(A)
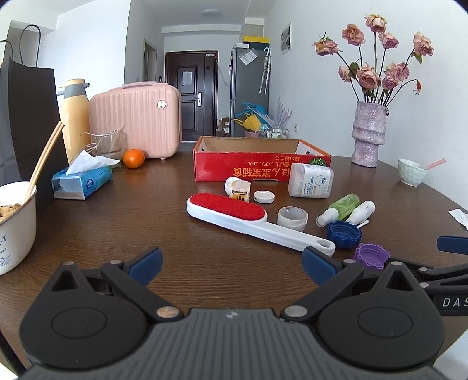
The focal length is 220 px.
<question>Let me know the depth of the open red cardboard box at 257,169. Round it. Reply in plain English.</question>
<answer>Approximately 0.49 m.</answer>
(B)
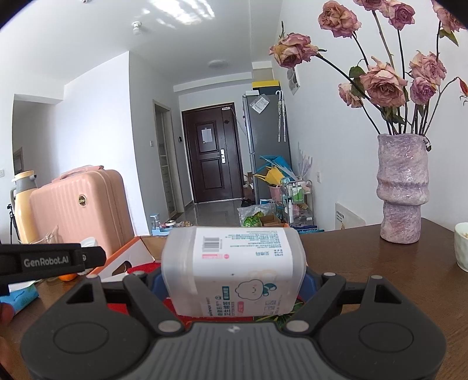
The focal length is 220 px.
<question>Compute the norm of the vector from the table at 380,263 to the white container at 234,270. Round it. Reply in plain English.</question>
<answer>That's roughly 0.37 m.</answer>
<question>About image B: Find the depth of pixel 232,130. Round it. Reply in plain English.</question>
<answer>Close to 4.40 m.</answer>
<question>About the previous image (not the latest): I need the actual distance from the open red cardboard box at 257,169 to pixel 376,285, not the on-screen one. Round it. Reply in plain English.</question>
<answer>roughly 0.43 m</answer>
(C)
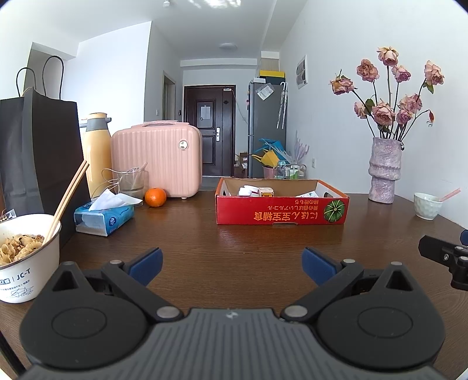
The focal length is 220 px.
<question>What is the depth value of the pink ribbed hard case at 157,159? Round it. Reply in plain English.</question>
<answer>About 0.65 m from the camera.</answer>
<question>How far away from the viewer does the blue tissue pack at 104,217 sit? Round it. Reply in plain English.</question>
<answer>It's roughly 0.40 m from the lens.</answer>
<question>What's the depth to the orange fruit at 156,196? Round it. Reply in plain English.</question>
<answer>Maybe 0.60 m.</answer>
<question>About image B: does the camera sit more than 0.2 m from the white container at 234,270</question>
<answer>No</answer>
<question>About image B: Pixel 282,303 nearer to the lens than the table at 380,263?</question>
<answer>Yes</answer>
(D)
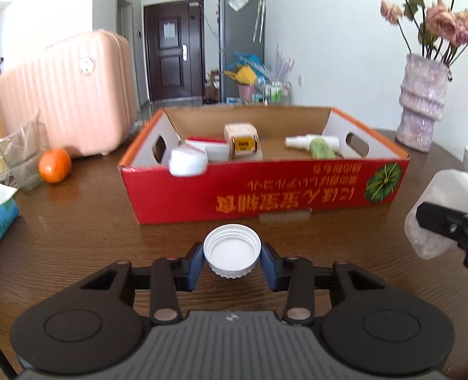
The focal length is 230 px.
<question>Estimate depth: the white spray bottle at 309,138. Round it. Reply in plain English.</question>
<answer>The depth is 0.37 m.</answer>
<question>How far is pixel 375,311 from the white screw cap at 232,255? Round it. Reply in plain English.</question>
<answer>Best guess: 0.10 m.</answer>
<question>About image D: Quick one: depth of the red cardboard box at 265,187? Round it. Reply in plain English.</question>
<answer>About 0.21 m.</answer>
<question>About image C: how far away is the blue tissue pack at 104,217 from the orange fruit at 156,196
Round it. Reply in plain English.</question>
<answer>Just about 0.21 m.</answer>
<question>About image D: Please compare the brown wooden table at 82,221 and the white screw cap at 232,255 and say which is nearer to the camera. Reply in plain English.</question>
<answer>It looks like the white screw cap is nearer.</answer>
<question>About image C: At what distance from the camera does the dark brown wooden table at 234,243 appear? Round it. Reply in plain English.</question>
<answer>Around 0.42 m.</answer>
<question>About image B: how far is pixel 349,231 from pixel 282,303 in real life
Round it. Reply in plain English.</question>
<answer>approx 0.47 m</answer>
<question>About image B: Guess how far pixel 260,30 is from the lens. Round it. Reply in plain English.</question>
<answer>It's about 2.07 m away.</answer>
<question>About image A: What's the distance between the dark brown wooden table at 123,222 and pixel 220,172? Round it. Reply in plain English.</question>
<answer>approx 0.24 m</answer>
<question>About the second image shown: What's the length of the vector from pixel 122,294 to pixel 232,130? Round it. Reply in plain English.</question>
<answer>It's about 4.66 m.</answer>
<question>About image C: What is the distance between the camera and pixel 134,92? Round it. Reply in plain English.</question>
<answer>About 2.50 m from the camera.</answer>
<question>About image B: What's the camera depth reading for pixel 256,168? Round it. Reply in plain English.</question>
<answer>Somewhere near 2.89 m.</answer>
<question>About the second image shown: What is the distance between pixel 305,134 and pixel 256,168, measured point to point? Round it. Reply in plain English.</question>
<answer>I get 1.04 m.</answer>
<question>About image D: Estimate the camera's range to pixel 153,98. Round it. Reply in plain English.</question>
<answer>It's about 4.18 m away.</answer>
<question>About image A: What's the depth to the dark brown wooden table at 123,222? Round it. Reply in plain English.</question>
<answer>I'd estimate 0.32 m.</answer>
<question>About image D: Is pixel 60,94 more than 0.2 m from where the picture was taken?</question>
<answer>Yes</answer>
